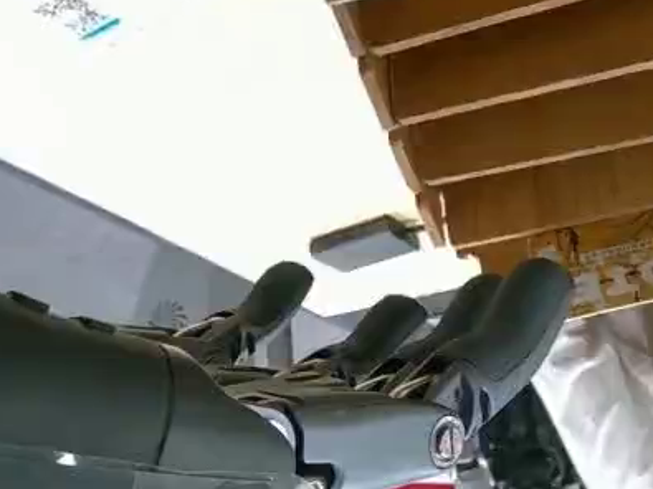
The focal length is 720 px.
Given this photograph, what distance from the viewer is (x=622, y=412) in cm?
78.5

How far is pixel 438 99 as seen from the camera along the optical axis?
192 millimetres

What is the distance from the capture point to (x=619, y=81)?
0.643 feet

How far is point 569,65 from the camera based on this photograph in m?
0.182

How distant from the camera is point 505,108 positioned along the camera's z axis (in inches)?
8.13

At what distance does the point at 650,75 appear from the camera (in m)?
0.193

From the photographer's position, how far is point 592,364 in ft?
2.689
